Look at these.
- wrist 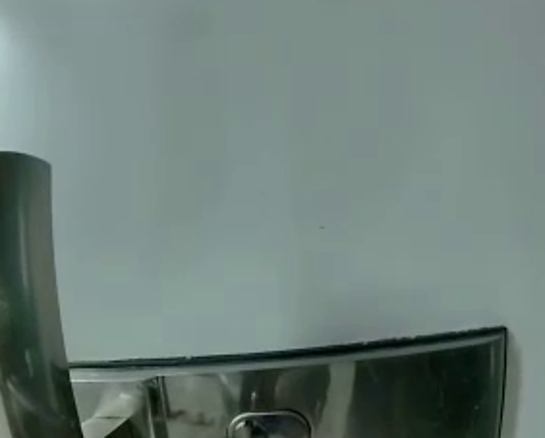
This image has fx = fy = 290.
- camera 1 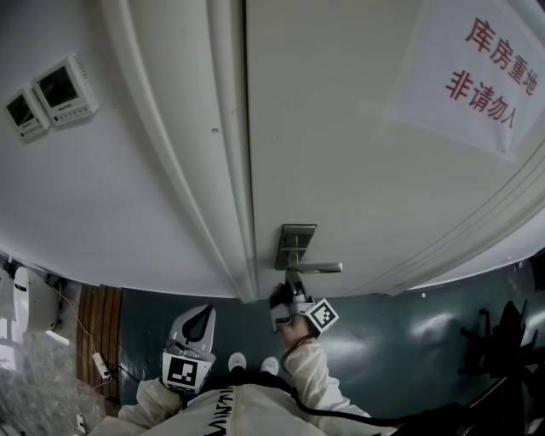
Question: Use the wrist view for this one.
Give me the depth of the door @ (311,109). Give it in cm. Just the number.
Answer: 15.3

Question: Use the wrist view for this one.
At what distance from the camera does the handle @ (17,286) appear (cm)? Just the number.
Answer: 7.5

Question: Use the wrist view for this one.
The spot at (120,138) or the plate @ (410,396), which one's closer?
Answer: plate @ (410,396)

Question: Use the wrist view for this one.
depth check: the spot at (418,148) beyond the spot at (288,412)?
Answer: Yes

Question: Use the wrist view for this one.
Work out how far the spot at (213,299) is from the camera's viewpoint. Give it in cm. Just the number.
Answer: 13.0

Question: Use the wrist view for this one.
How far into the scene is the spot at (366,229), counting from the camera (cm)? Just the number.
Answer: 13.8

